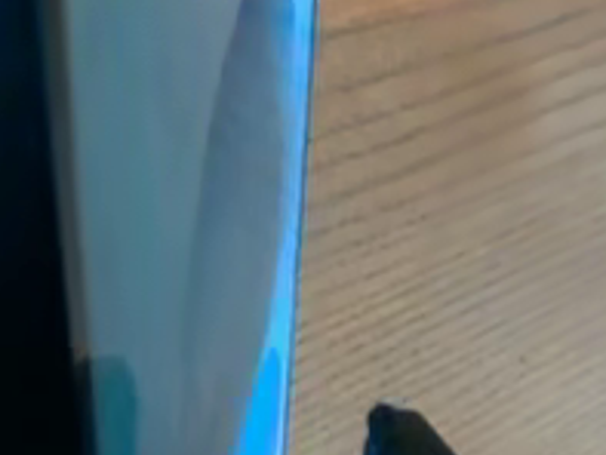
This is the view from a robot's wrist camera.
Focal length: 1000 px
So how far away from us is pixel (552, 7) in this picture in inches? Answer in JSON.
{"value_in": 5.7}
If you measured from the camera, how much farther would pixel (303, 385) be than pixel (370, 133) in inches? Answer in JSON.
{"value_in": 0.9}
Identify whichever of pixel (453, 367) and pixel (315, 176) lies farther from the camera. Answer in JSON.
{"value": "pixel (453, 367)"}
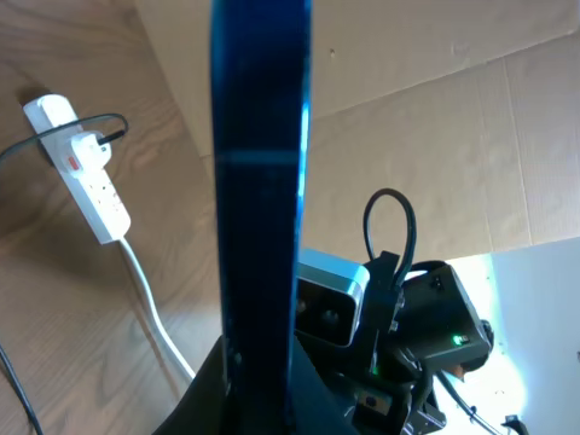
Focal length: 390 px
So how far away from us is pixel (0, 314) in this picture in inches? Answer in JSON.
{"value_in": 14.6}
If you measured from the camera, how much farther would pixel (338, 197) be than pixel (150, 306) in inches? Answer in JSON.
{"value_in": 12.6}
